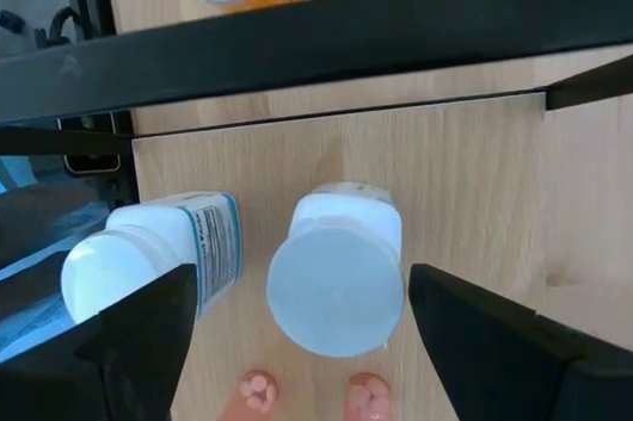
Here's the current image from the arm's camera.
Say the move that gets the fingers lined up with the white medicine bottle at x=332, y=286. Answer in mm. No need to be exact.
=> 7 millimetres to the right, 2 millimetres down
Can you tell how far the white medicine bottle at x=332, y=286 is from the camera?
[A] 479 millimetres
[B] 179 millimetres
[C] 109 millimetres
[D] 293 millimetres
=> C
